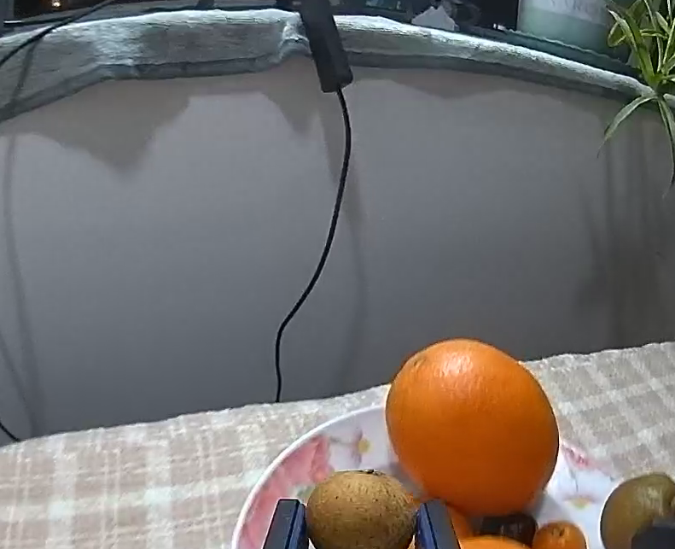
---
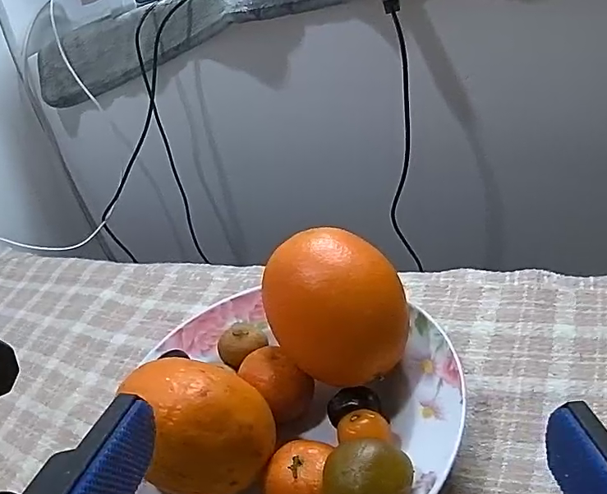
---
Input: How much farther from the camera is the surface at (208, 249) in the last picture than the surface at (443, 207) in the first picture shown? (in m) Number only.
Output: 0.20
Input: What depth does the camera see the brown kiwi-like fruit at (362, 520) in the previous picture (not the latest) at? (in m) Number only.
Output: 0.10
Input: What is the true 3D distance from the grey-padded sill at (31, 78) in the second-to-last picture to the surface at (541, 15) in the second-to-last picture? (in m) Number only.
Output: 0.45
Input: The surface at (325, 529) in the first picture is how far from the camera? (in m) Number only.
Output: 0.10
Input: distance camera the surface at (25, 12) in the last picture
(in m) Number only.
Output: 0.55
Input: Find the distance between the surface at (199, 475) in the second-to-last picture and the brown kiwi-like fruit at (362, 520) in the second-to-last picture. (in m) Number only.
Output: 0.16
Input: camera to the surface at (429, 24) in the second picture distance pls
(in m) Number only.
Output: 0.36
